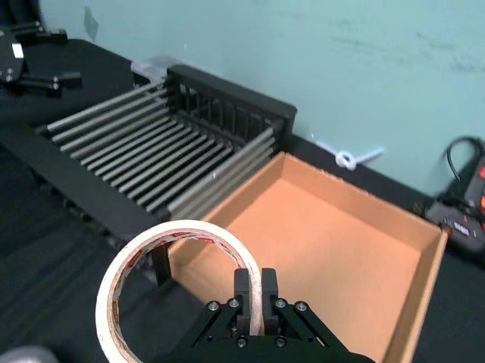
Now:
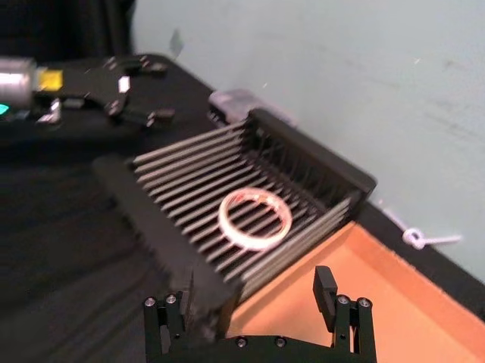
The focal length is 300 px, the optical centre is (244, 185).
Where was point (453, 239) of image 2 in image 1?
[377, 152]
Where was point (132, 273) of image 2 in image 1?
[67, 240]
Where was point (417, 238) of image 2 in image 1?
[349, 160]
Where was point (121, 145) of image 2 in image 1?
hidden
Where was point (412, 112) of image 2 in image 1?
[319, 38]
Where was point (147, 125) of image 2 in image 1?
[53, 88]
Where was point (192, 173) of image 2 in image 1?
[121, 139]
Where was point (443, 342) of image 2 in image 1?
[377, 240]
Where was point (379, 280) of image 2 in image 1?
[316, 201]
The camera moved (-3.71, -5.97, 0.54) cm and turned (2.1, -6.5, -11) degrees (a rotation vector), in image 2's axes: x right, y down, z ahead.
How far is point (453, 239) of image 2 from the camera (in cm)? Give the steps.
In image 1: (377, 152)
Lens distortion: small
With the camera's turn undone = (377, 152) rotated by (-2.1, 6.5, 11) degrees = (423, 192)
Shift in y = 192 - 239 = -47 px
Pixels from centre = 192 - 185 = 7 px
Depth = (focal length * move down - pixels from centre * move ahead) / shift = (300 * (-5.97) - 7 * 0.54) / (-47) = (-1791 - 3.78) / (-47) = -1794.78 / (-47) = 38.2 cm
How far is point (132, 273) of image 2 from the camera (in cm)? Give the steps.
In image 1: (67, 240)
Lens distortion: small
With the camera's turn undone = (67, 240) rotated by (-2.1, 6.5, 11) degrees = (102, 218)
Shift in y = 218 - 273 = -55 px
Pixels from centre = 218 - 185 = 33 px
Depth = (focal length * move down - pixels from centre * move ahead) / shift = (300 * (-5.97) - 33 * 0.54) / (-55) = (-1791 - 17.82) / (-55) = -1808.82 / (-55) = 32.9 cm
